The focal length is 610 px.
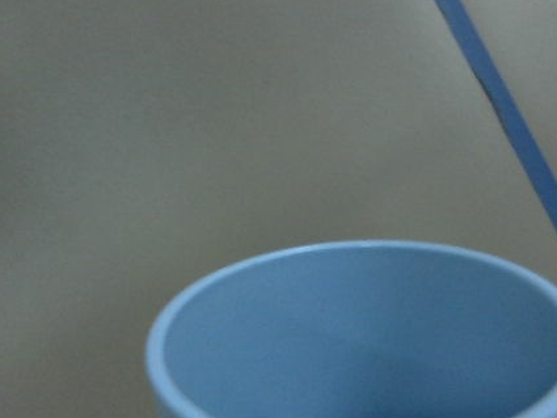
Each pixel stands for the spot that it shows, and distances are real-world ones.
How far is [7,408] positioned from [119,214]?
0.248 feet

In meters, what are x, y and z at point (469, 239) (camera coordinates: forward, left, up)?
(0.228, -0.073, -0.011)

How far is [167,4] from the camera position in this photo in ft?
0.756

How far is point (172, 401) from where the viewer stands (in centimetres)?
16.4

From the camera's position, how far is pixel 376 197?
0.227m

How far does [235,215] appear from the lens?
22.2cm

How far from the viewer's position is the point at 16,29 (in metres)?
0.226

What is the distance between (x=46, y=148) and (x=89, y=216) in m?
0.029

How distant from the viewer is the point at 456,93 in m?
0.234

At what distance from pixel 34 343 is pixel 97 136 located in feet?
0.247

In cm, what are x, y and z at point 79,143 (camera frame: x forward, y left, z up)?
(22.2, 7.0, 2.3)

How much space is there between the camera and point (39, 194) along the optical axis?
219 millimetres

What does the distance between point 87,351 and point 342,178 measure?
0.109 meters

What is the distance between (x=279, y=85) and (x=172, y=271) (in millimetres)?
79

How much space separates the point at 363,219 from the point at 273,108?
2.10 inches

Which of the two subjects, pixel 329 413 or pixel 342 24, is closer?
pixel 329 413

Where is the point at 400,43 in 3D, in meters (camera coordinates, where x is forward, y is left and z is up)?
(0.235, -0.047, 0.063)

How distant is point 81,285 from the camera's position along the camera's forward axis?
0.215m

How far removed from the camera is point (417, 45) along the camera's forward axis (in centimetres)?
23.6
